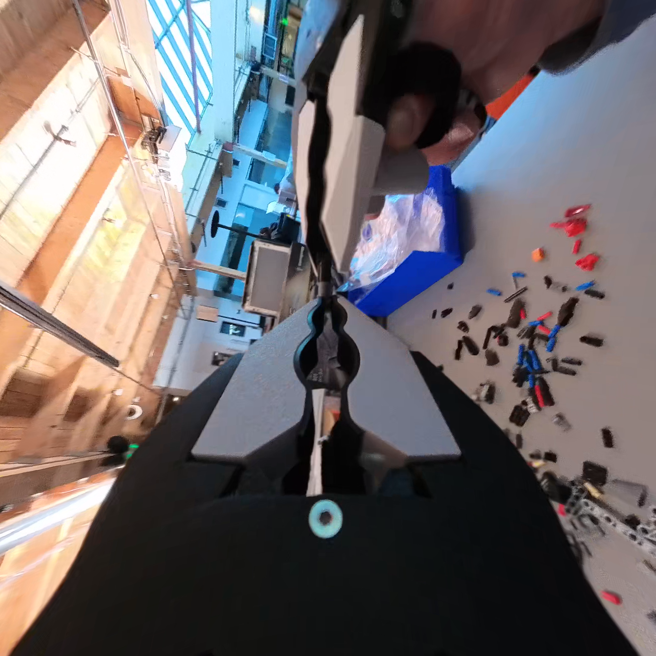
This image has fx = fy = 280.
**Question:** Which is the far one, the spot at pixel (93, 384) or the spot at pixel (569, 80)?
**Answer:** the spot at pixel (93, 384)

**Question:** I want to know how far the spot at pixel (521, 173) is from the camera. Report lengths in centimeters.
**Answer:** 39.9 centimetres

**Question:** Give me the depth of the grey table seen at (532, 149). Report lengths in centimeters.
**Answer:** 38.9 centimetres

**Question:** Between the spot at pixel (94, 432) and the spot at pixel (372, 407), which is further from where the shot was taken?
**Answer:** the spot at pixel (94, 432)

